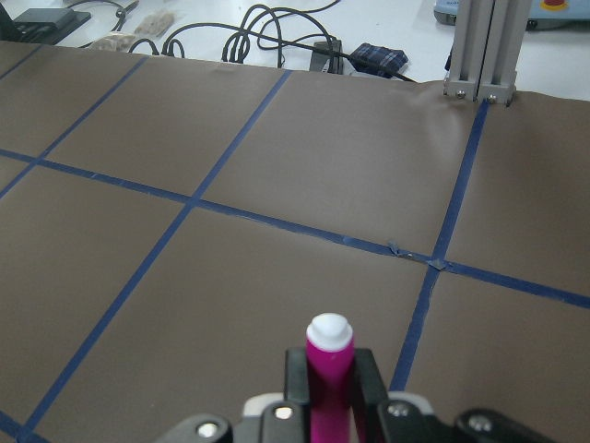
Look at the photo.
Need the farther of the spot at pixel 71,323 and the spot at pixel 442,365 from the camera.
A. the spot at pixel 71,323
B. the spot at pixel 442,365
A
Need the farther of the spot at pixel 453,314 and the spot at pixel 264,146 from the camera.
A. the spot at pixel 453,314
B. the spot at pixel 264,146
B
Camera distance of the spot at pixel 342,286?
A. 188.2 cm
B. 107.8 cm
C. 35.4 cm
D. 61.7 cm
C
